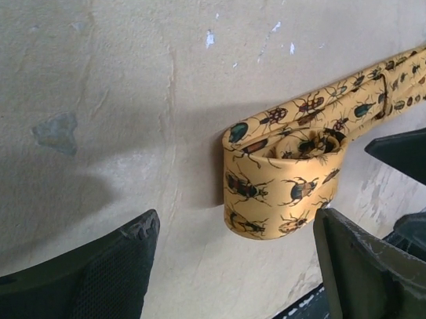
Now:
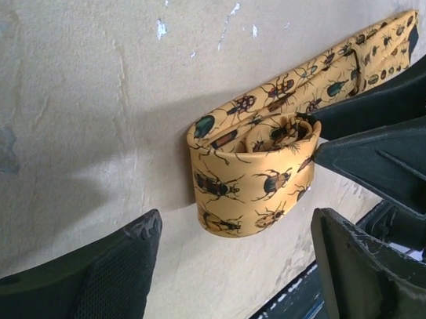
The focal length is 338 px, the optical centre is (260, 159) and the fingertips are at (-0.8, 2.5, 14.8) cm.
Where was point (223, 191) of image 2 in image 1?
[252, 193]
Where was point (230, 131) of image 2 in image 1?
[261, 139]
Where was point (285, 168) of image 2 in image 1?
[312, 178]
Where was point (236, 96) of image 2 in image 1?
[269, 107]
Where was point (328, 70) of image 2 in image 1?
[357, 92]
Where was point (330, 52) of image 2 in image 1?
[360, 75]
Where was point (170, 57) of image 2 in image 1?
[215, 65]
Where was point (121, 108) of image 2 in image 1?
[167, 107]
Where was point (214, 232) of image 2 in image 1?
[239, 232]
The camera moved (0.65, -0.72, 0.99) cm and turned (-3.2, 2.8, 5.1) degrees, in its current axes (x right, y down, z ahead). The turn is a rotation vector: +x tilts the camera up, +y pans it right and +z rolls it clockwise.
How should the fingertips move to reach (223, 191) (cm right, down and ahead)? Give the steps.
Same point in image 1: (252, 193)
Lens distortion: small
With the camera's turn undone = (252, 193) rotated by (3.2, -2.8, -5.1) degrees = (238, 175)
Disparity in y = 175 - 191 = -16 px
Pixels from centre = 175 - 159 = 16 px
Depth = (focal length * move down - pixels from centre * move ahead) / disparity = (338 * (-0.72) - 16 * 0.99) / (-16) = (-243.36 - 15.84) / (-16) = -259.2 / (-16) = 16.2 cm
Right of the camera = (x - centre x) * depth / focal length = (223 - 260) * 16.2 / 338 = -1.8 cm
Down from the camera = (y - centre y) * depth / focal length = (191 - 159) * 16.2 / 338 = 1.5 cm
From the fingertips = (right, down, depth) - fingertips = (-1.8, 1.5, 16.2) - (-0.8, 2.5, 14.8) = (-1.0, -1.0, 1.4) cm
Between the fingers? no
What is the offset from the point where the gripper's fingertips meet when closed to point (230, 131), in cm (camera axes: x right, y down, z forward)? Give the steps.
Same point in image 1: (261, 139)
Lens distortion: small
With the camera's turn undone = (261, 139) rotated by (3.2, -2.8, -5.1) degrees = (242, 121)
Disparity in x = 242 - 230 = 12 px
Pixels from centre = 242 - 260 = -18 px
Depth = (focal length * move right - pixels from centre * move ahead) / disparity = (338 * 0.65 - (-18) * 0.99) / 12 = (219.7 - (-17.82)) / 12 = 237.52 / 12 = 19.8 cm
Right of the camera = (x - centre x) * depth / focal length = (230 - 260) * 19.8 / 338 = -1.8 cm
Down from the camera = (y - centre y) * depth / focal length = (131 - 159) * 19.8 / 338 = -1.6 cm
From the fingertips = (right, down, depth) - fingertips = (-1.8, -1.6, 19.8) - (-0.8, 2.5, 14.8) = (-1.0, -4.1, 5.0) cm
Between the fingers? no
